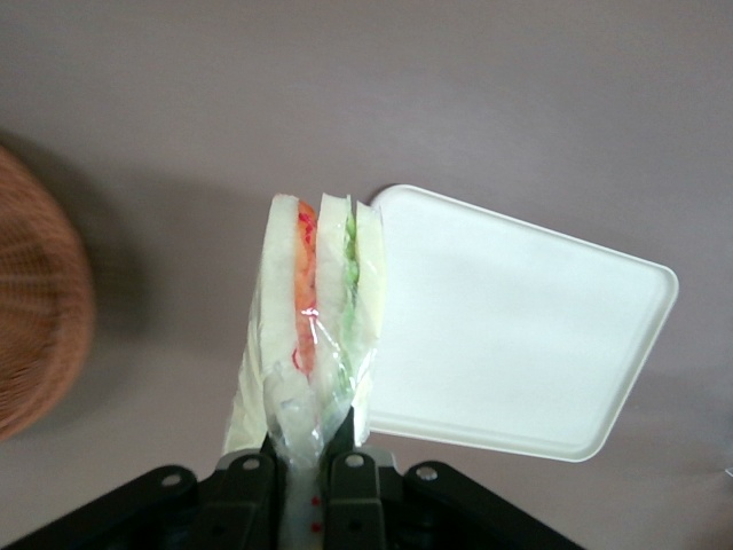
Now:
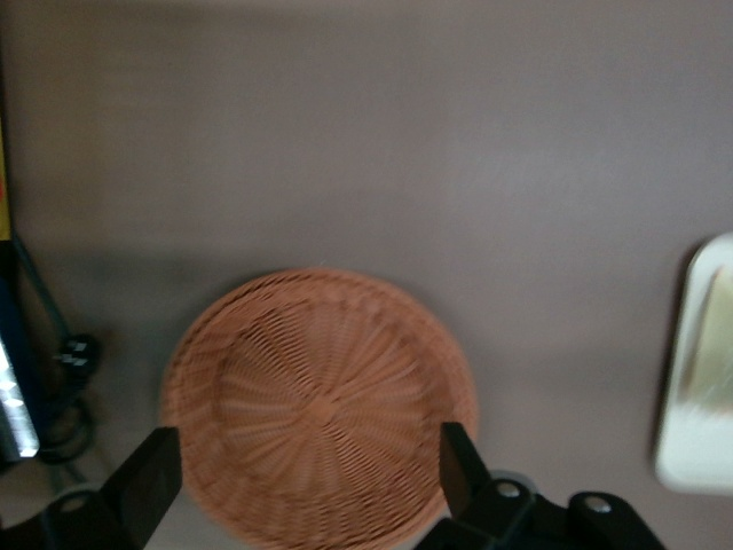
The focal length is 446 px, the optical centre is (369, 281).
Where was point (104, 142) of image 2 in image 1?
out of view
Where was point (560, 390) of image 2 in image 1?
[224, 314]
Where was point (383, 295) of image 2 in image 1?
out of view
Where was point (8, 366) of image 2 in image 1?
out of view
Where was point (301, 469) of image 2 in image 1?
out of view
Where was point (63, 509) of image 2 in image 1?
on the gripper
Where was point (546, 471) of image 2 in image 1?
[201, 396]
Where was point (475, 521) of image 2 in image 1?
on the gripper
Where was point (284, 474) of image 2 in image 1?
out of view
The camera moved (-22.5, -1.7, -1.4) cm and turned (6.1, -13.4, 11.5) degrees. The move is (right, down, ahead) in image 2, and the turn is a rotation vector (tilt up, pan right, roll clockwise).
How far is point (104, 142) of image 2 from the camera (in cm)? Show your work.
Match in image 1: out of view, so can't triangulate
Estimated depth ≈ 42.9 cm
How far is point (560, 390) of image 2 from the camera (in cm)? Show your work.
Match in image 1: (224, 314)
Lens distortion: small
Corrected for the turn = (224, 314) rotated by (-6.1, 13.4, -11.5) degrees = (345, 377)
Parallax in x = 345 − 560 = -215 px
Pixels from centre = 345 − 369 = -24 px
Depth = (focal length × move right − pixels from centre × move ahead) ÷ parallax = (446 × (-22.5) − (-24) × (-1.4)) ÷ (-215) = (-10035 − 33.6) ÷ (-215) = -10068.6 ÷ (-215) = 46.8 cm
